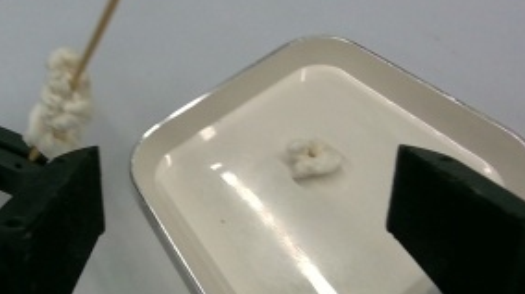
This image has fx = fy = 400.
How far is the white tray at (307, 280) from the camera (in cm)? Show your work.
Physical span ≈ 15.1 cm
Edge pixels: (192, 287), (453, 98)
Span in pixels = sqrt((453 - 192)^2 + (287 - 98)^2) = 322 px
Depth = focal length * physical span / span in pixels = 400 * 15.1 / 322 = 18.8 cm
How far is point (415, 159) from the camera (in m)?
0.087
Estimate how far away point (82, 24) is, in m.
0.364
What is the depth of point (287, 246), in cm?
18.3
